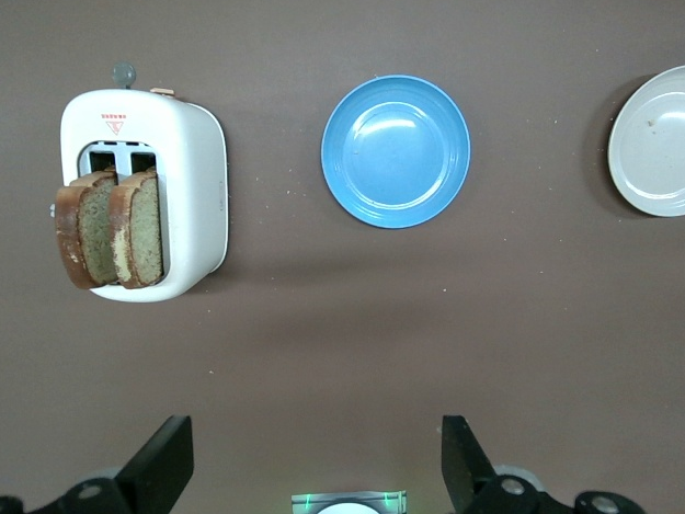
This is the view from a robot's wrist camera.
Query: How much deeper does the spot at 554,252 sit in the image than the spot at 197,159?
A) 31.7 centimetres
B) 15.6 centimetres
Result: B)
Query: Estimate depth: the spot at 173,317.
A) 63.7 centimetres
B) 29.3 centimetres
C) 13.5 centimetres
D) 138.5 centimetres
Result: A)
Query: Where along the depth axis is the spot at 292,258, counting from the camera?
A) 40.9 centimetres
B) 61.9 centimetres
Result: B)
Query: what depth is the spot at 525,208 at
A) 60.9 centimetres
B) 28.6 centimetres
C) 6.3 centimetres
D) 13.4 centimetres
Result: A)
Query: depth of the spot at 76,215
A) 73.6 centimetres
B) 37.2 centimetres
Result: B)
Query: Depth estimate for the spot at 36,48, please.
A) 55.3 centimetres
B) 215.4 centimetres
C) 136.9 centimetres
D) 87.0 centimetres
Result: A)
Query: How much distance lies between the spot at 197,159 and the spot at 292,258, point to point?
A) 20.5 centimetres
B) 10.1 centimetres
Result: A)
